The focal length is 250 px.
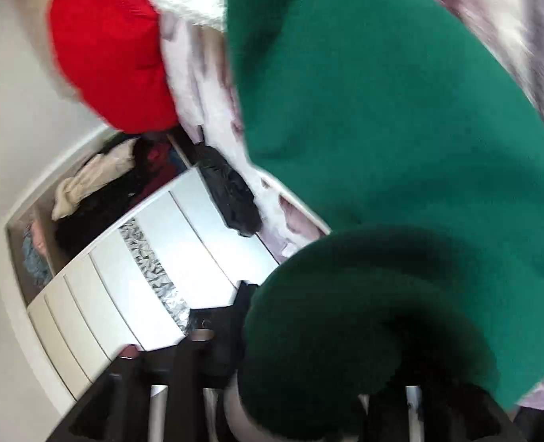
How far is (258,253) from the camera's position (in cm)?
152.1

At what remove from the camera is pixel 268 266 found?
1.518 m

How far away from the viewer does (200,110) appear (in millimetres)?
674

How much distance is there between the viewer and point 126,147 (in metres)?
1.405

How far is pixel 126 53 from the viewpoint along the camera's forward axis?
587 mm

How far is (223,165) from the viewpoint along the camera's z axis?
728 millimetres

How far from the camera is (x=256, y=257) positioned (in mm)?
1514

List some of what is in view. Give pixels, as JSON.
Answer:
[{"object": "white dresser", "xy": [136, 273]}]

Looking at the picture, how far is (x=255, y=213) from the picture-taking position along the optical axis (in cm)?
75.7
